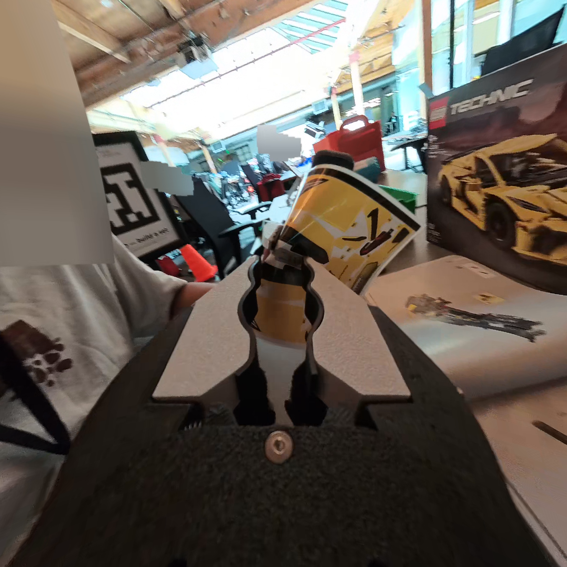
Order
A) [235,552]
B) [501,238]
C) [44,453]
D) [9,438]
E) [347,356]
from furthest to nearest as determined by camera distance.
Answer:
[501,238] > [44,453] > [9,438] > [347,356] > [235,552]

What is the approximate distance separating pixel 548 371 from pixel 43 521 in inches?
12.93

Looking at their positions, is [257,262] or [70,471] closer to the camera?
[70,471]

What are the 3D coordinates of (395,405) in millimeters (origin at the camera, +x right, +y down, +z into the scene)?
(29, 31, 61)

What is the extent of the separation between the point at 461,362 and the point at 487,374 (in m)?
0.020

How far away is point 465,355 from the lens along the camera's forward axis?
9.27 inches

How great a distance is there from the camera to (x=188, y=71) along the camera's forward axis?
12.821 feet

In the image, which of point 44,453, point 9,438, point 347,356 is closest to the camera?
point 347,356

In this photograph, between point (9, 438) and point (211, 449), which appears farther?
point (9, 438)

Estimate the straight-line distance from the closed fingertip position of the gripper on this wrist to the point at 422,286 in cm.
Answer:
33.9

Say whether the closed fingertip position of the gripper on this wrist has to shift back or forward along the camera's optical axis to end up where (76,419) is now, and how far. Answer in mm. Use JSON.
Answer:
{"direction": "forward", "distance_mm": 110}

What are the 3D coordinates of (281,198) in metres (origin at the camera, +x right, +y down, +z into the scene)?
(-0.012, -0.617, 1.735)

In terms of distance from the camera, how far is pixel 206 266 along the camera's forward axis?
268.6 centimetres

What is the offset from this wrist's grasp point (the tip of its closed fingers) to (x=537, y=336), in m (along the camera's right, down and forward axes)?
(0.244, 0.066, 0.076)

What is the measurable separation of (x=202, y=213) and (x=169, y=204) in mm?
808

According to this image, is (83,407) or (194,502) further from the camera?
(83,407)

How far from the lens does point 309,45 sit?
4824 millimetres

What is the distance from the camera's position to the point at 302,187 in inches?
6.04

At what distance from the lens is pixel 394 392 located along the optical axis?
6.4 cm

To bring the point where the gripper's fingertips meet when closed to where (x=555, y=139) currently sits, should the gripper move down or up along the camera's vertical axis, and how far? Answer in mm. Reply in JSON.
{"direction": "up", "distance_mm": 139}

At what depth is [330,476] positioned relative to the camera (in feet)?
0.149

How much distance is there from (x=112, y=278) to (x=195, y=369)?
1.232 feet

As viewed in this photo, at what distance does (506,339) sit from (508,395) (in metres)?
0.053

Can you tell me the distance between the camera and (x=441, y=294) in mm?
366

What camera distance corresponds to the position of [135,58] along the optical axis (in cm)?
398.9

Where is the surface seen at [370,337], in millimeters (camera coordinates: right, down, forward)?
(29, 18, 80)

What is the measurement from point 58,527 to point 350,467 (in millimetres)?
54
